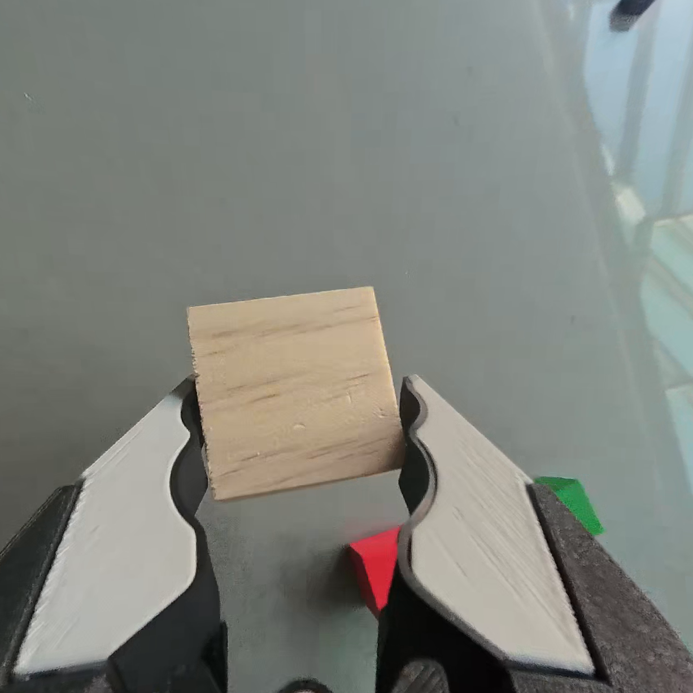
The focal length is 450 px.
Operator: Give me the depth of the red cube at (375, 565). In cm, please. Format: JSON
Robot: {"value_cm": 16.7}
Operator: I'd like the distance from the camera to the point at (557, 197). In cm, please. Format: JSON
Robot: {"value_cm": 25.3}
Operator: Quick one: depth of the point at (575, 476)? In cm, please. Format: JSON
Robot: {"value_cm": 22.0}
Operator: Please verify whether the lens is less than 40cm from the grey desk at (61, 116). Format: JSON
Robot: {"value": true}
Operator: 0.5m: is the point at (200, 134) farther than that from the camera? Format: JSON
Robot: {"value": false}
